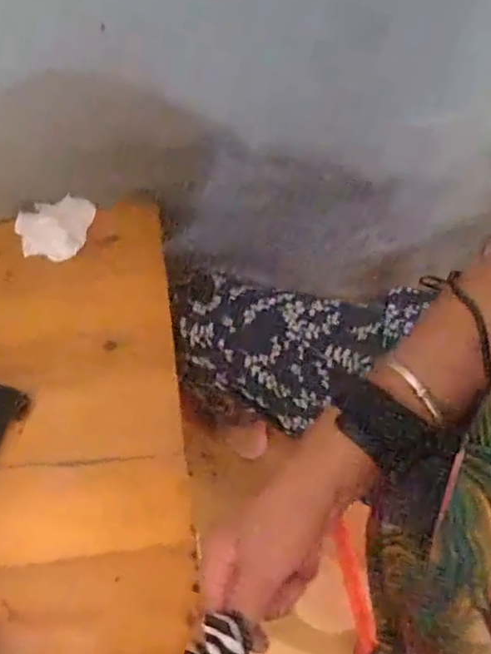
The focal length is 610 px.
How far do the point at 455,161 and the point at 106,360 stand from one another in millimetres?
430

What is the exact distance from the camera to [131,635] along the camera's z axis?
501 millimetres

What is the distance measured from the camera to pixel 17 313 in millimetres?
601

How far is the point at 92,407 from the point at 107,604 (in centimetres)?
17.4

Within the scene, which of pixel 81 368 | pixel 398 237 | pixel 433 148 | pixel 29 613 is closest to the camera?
pixel 29 613

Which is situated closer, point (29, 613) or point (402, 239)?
point (29, 613)

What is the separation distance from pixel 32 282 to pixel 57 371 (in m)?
0.099

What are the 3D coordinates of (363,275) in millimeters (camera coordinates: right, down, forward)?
(172, -75, 907)

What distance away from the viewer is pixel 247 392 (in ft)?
1.970

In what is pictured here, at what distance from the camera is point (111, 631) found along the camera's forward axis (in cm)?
50.4

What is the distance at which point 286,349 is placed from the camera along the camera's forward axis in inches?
22.06

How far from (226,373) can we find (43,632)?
0.922 ft

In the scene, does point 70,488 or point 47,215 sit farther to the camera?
point 47,215

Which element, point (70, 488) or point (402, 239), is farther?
point (402, 239)

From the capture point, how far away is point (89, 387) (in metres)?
0.579

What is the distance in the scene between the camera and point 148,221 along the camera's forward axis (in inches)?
25.39

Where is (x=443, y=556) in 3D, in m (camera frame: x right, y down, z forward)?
(0.108, 0.126, 0.340)

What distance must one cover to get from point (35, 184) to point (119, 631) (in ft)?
1.445

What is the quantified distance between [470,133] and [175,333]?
362 millimetres

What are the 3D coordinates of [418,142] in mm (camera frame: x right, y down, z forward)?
(175, -187, 632)

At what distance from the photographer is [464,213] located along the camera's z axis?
31.49 inches

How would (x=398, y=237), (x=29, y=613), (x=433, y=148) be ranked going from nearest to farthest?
1. (x=29, y=613)
2. (x=433, y=148)
3. (x=398, y=237)

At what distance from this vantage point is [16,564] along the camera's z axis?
0.528m
